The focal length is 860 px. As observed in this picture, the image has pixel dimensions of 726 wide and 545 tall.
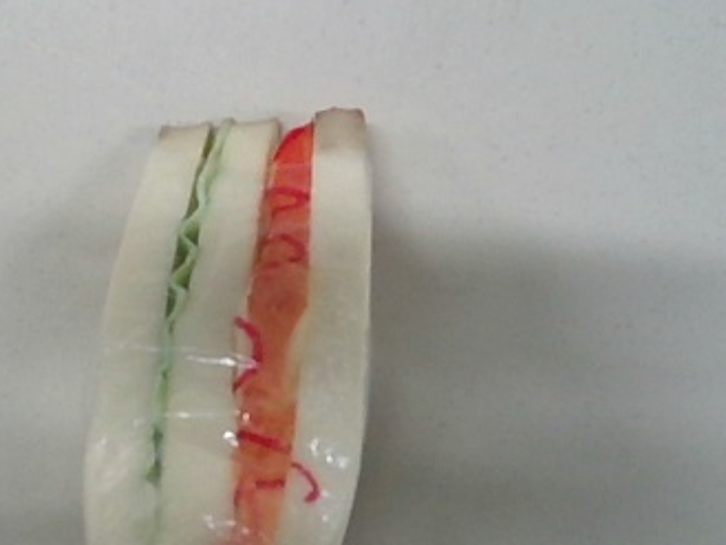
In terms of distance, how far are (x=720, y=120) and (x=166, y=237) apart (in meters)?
0.136

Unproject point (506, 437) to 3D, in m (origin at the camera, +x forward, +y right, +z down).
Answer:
(0.226, 0.037, 0.044)

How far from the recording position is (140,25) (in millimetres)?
195

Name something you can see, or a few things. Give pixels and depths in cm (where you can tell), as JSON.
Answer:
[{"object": "cream tray", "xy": [665, 151], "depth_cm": 21.4}, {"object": "clear-wrapped sandwich", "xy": [226, 415]}]

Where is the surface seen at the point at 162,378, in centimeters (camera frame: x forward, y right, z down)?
(13.4, -3.2, 1.7)

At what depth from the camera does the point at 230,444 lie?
12.8cm

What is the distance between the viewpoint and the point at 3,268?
0.664 ft

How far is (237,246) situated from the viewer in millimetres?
151

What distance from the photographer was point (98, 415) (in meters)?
0.131

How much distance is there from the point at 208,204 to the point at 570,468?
0.416 ft

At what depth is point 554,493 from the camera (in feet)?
0.756

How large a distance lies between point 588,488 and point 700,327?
0.166ft

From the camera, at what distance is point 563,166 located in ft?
0.695

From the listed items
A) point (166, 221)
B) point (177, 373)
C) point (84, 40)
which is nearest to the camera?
point (177, 373)

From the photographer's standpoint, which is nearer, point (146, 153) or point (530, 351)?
point (146, 153)

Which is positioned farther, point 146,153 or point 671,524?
point 671,524

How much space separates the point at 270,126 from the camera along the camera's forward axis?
0.196 metres

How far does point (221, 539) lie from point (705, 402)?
153 millimetres
